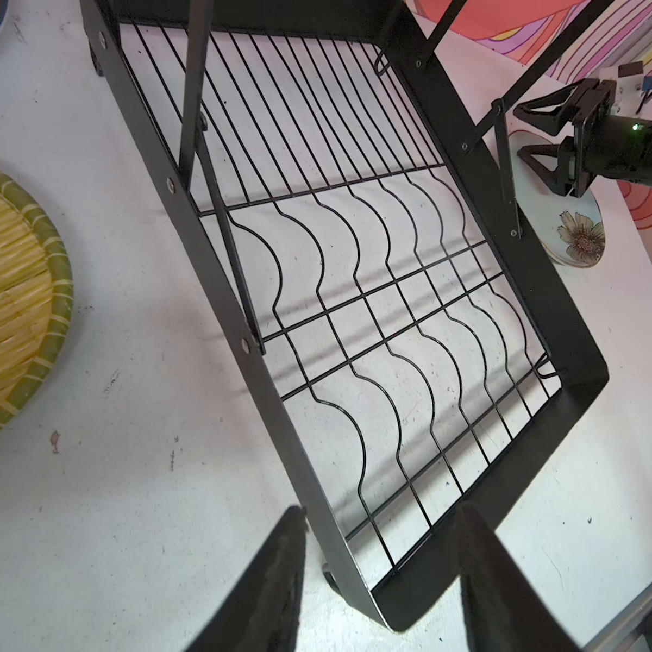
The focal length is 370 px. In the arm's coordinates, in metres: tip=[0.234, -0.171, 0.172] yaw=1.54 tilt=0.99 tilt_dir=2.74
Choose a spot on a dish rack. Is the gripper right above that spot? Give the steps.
Dish rack: pixel (416, 351)
Going straight down, the gripper lands at: (247, 512)
Gap right in the picture ≈ 0.118 m
Gap up in the picture ≈ 0.112 m
Picture right, in the arm's axes = (cos(yaw), sin(yaw)) = (cos(1.54), sin(1.54)) = (0.031, 1.000)
Picture up, in the arm's axes = (-sin(yaw), cos(yaw)) = (-1.000, 0.031)
Move = gap right × picture right + gap up × picture up = 0.118 × (0.031, 1.000) + 0.112 × (-1.000, 0.031) = (-0.108, 0.121) m
New position = tip + move = (0.234, -0.171) + (-0.108, 0.121) = (0.126, -0.050) m
Distance to move = √((-0.108)² + 0.121²) = 0.162 m
Lined up (within 0.02 m)? 0.162 ≥ 0.02, so no
